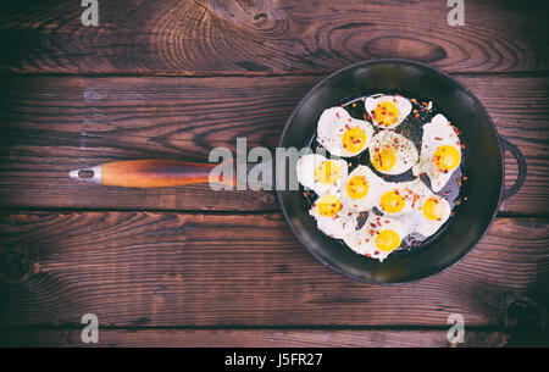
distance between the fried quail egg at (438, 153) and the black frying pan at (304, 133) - 15.0 cm
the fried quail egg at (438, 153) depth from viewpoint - 48.1 cm
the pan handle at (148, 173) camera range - 43.6 cm
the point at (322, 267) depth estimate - 49.4 cm
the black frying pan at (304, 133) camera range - 49.6 cm
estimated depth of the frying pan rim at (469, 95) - 44.1 cm
